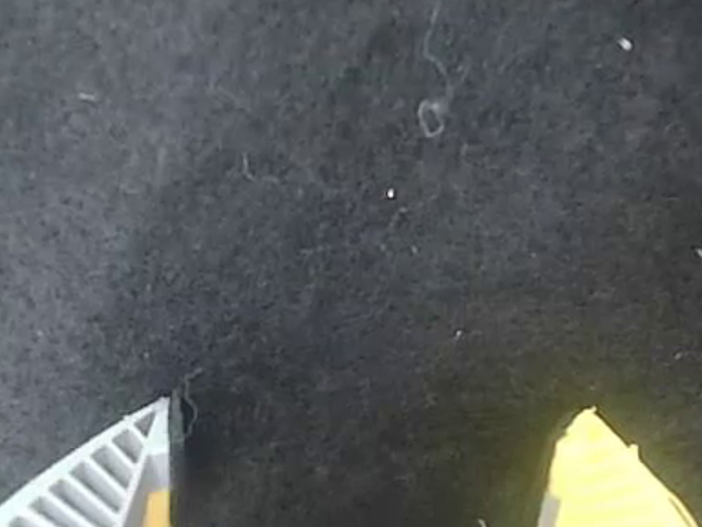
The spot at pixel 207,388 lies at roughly 12.5 cm from the camera.
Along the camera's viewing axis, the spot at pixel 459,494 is 12.9 cm out.
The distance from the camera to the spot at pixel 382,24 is 12.2 cm.
